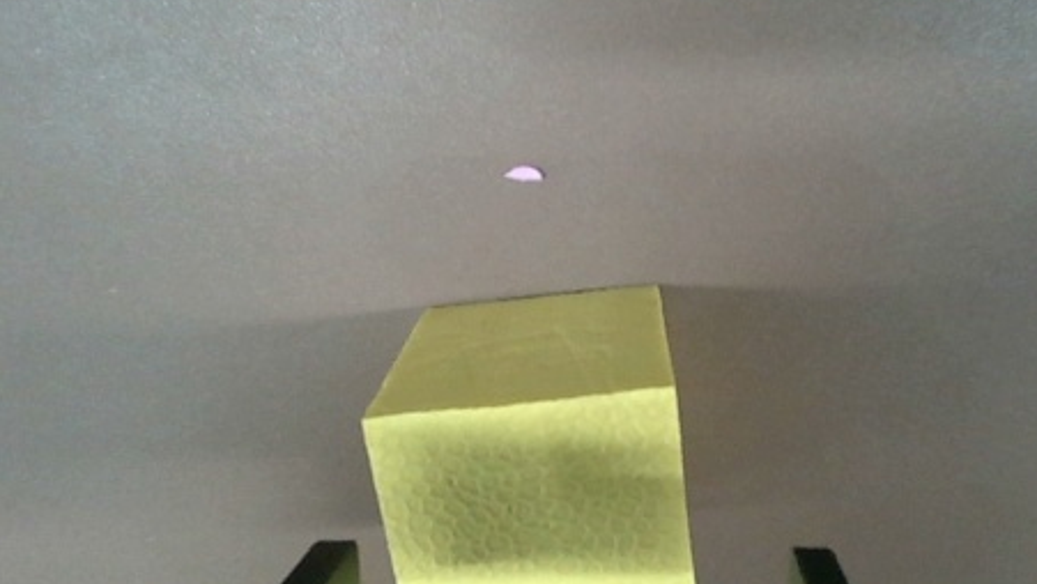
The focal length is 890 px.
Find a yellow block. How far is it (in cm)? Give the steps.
Position in the image: (539, 479)
Opposite edges: (378, 498), (682, 467)
Apparent size = √((682 - 378)² + (498 - 467)²) = 306 px
Physical size ≈ 5.9 cm
Depth = focal length · physical size / apparent size = 890 · 5.9 / 306 = 17.2 cm
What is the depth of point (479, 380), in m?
0.181
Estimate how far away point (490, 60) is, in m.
0.212
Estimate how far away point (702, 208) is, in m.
0.224
